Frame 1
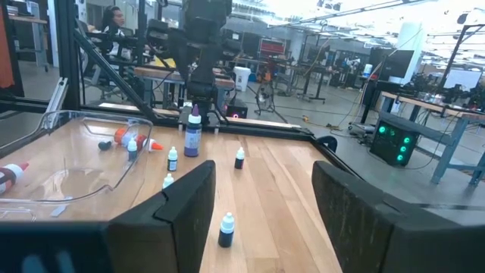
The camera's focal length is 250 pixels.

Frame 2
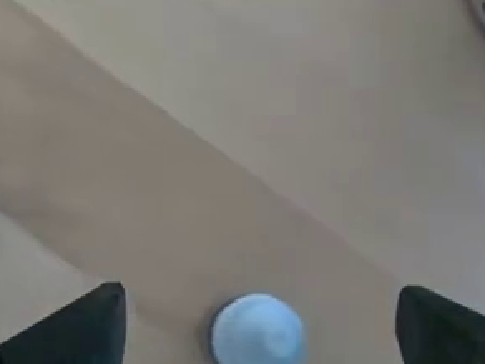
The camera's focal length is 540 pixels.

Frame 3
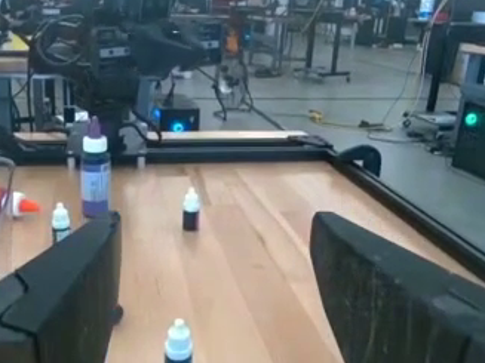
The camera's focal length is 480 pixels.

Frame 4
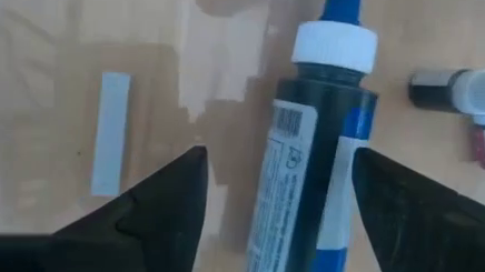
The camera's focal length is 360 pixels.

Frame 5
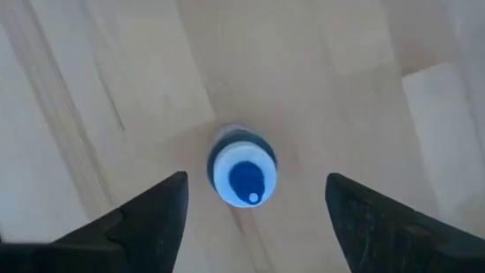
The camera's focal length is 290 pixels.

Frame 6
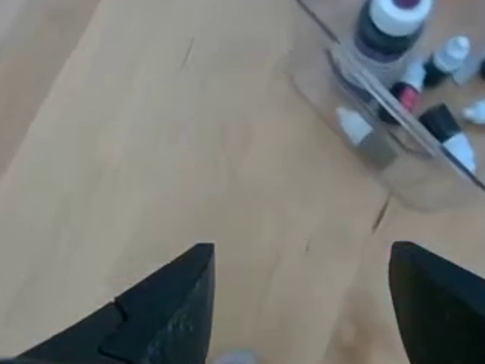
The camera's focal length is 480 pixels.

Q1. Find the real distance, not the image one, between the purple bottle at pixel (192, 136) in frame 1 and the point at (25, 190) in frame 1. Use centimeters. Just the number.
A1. 30

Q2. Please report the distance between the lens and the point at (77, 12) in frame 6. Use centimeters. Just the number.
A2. 34

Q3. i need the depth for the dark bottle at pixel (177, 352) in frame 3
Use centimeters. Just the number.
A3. 32

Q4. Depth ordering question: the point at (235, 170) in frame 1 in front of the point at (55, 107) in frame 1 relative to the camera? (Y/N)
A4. Y

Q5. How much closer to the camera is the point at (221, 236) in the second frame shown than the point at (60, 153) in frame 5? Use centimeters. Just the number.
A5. 7

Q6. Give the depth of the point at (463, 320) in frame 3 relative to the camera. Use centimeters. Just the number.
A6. 7

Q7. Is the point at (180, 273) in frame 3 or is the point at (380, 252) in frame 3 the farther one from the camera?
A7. point at (180, 273) in frame 3

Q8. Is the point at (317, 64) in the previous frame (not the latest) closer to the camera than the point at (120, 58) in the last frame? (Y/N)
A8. Y

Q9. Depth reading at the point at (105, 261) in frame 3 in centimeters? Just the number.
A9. 8

